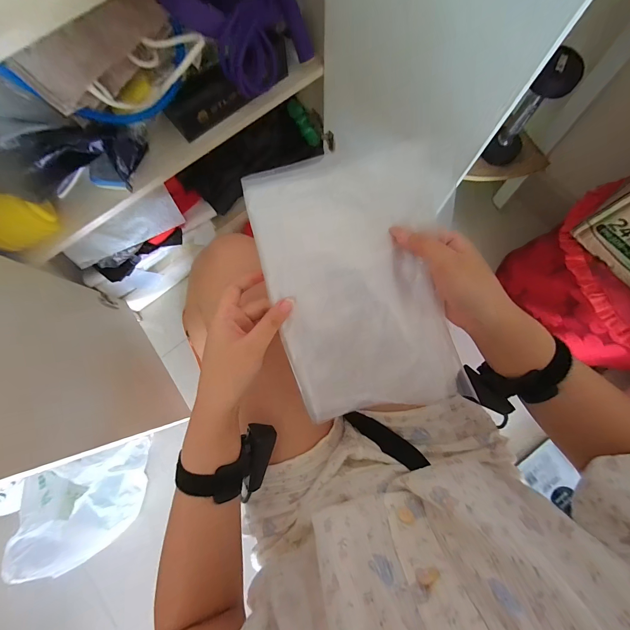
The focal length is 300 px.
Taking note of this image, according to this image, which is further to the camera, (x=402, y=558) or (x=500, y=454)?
(x=500, y=454)

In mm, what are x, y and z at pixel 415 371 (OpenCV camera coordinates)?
(103, 58, 308)

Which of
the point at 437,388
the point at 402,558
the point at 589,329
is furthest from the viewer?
the point at 589,329

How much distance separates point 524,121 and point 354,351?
2.264ft

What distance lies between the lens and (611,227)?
0.493m

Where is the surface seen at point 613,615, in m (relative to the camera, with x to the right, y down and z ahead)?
(0.175, 0.177, 0.176)

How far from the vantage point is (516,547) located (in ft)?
0.678

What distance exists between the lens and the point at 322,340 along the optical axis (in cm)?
31.3

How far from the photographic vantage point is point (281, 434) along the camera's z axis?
384 mm

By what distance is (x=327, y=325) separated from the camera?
12.23 inches

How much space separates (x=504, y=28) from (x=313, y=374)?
0.445m

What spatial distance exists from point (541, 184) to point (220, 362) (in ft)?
3.175

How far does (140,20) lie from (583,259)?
2.681ft

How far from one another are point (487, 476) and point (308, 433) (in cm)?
20.2

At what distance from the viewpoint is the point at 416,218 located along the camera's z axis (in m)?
0.283

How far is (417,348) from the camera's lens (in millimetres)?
306

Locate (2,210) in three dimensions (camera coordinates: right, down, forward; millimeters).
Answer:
(-489, -163, 470)

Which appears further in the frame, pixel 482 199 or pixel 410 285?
pixel 482 199

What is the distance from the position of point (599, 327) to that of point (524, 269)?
22.6 cm

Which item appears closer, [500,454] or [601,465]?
[601,465]

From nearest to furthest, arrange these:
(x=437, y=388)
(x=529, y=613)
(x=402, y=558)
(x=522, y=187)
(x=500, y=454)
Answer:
(x=529, y=613) → (x=402, y=558) → (x=437, y=388) → (x=500, y=454) → (x=522, y=187)

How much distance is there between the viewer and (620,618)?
17.4 cm

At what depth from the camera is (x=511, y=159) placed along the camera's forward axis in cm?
71.4
